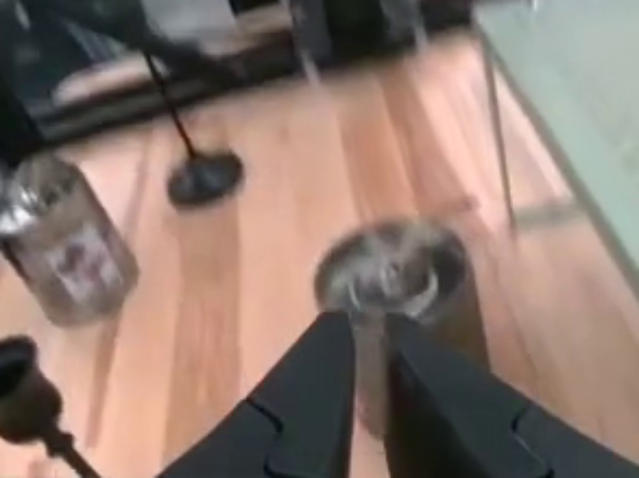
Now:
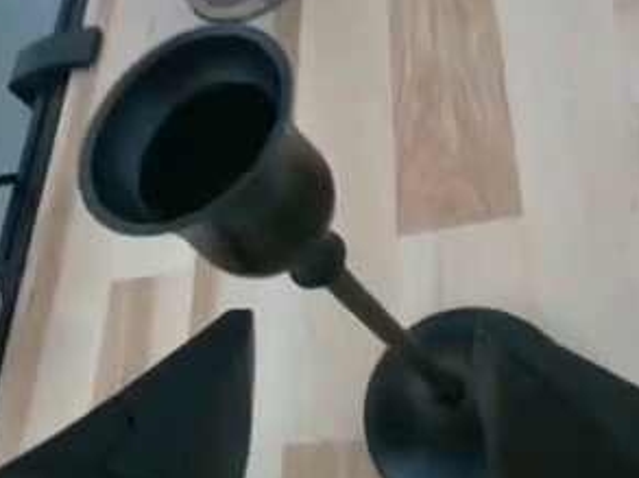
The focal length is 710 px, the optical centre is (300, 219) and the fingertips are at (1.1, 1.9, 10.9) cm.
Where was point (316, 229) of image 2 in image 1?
[49, 421]
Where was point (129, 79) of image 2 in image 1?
out of view
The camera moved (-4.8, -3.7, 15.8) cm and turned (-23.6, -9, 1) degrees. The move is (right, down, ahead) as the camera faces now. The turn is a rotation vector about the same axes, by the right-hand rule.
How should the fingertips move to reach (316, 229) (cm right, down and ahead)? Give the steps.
Same point in image 1: (49, 421)
Lens distortion: small
Without the rotation = (49, 421) rotated by (23.6, 9, -1) degrees = (176, 123)
Disparity in x = 176 - 316 = -140 px
Pixels from centre = 176 - 300 = -124 px
Depth = (focal length · move right - pixels from centre · move ahead) / disparity = (710 · (-4.8) - (-124) · 15.8) / (-140) = (-3408 - (-1959.2)) / (-140) = -1448.8 / (-140) = 10.3 cm
Right of the camera = (x - centre x) · depth / focal length = (316 - 300) · 10.3 / 710 = 0.2 cm
Down from the camera = (y - centre y) · depth / focal length = (229 - 219) · 10.3 / 710 = 0.1 cm
From the fingertips = (right, down, depth) - fingertips = (0.2, 0.1, 10.3) - (1.1, 1.9, 10.9) = (-0.9, -1.8, -0.6) cm
Between the fingers? maybe
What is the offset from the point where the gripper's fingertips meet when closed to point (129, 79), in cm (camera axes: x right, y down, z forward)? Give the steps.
Same point in image 1: out of view, so can't triangulate
Depth ≈ 10.2 cm
Right of the camera = (x - centre x) · depth / focal length = (129 - 300) · 10.2 / 710 = -2.5 cm
Down from the camera = (y - centre y) · depth / focal length = (79 - 219) · 10.2 / 710 = -2.0 cm
From the fingertips = (right, down, depth) - fingertips = (-2.5, -2.0, 10.2) - (1.1, 1.9, 10.9) = (-3.6, -3.9, -0.7) cm
Between the fingers? no
